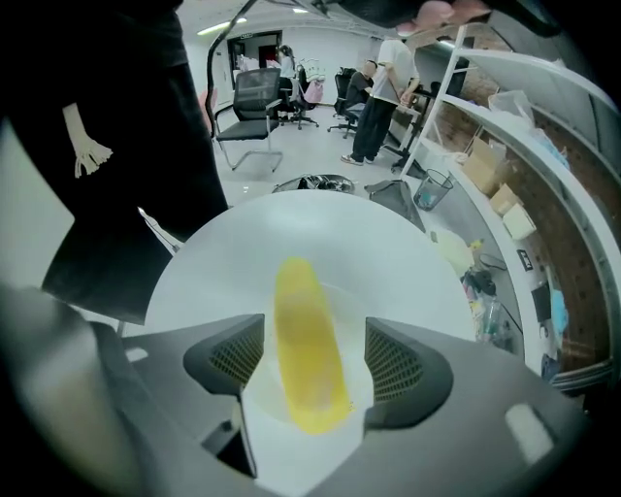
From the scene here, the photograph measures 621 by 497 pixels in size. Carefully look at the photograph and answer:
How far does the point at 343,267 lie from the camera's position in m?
0.20

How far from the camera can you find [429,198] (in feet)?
2.90

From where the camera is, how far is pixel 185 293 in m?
0.15

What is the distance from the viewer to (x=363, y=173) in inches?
57.72

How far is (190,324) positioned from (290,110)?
315.3 centimetres

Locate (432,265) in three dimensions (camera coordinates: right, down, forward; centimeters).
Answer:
(19.4, 3.2, 19.7)

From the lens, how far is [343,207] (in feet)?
0.79

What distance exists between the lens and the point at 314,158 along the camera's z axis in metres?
1.55

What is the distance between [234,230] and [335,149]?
200.8 centimetres

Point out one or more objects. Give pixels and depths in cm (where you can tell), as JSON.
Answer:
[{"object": "white bench", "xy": [388, 243], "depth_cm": 21.5}, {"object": "plate", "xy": [350, 334]}, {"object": "corn cob", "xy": [308, 341]}]

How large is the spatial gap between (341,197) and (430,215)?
3.690ft

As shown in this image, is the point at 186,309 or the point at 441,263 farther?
the point at 441,263

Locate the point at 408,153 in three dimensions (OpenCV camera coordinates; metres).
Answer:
(1.440, -1.377, 1.736)

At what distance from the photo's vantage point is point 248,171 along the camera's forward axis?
135.4 centimetres

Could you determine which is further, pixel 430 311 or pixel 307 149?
pixel 307 149

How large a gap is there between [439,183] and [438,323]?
1.05 m

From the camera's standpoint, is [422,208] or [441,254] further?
[422,208]

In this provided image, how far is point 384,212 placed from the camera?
9.54 inches
